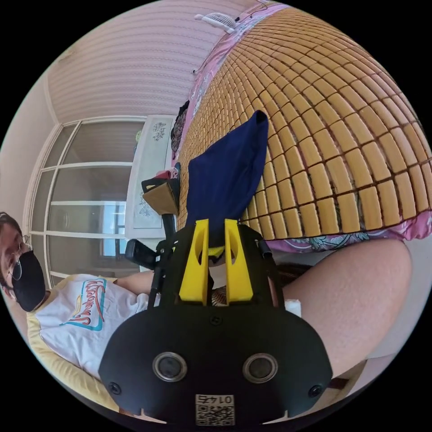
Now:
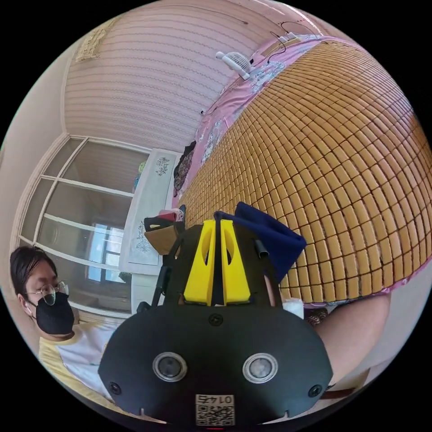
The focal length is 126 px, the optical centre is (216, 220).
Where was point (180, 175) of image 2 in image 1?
[176, 136]
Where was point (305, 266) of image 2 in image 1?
[278, 188]
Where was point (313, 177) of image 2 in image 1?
[281, 88]
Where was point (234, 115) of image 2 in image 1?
[218, 65]
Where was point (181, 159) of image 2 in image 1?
[176, 120]
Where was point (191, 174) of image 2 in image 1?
[184, 132]
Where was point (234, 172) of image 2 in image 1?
[215, 113]
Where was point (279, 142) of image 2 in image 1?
[251, 71]
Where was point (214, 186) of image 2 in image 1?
[200, 134]
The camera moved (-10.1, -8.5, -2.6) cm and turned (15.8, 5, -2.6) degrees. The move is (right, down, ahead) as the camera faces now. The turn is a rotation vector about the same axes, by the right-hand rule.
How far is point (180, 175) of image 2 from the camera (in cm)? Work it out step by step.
Same point in image 1: (176, 136)
Lens distortion: too large to triangulate
Depth by eye ≈ 137.0 cm
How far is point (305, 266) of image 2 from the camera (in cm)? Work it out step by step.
Same point in image 1: (278, 188)
Lens distortion: too large to triangulate
Depth by eye ≈ 20.2 cm
